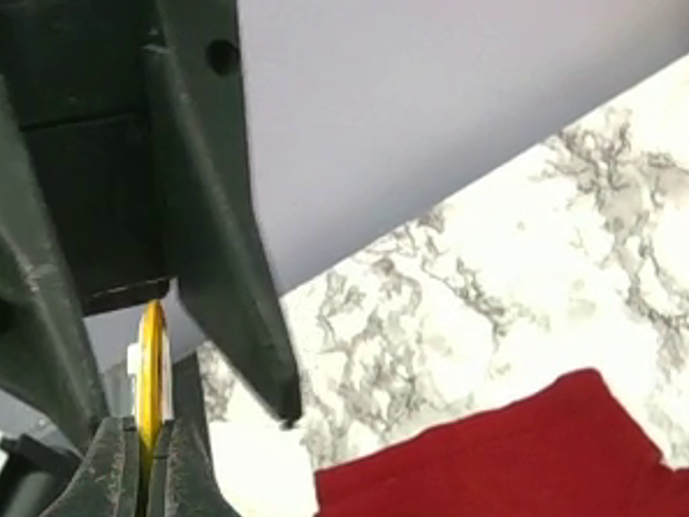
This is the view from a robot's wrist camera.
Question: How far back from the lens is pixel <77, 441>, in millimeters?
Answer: 162 millimeters or so.

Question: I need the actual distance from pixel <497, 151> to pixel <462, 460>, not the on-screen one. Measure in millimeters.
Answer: It's about 332 millimeters.

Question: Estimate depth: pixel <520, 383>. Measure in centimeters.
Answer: Roughly 58.0 centimeters from the viewpoint.

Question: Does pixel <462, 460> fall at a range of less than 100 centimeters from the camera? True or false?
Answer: True

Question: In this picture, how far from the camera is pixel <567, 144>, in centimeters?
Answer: Looks like 74.9 centimeters.

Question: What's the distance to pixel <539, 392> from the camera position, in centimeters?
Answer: Looks like 56.1 centimeters.

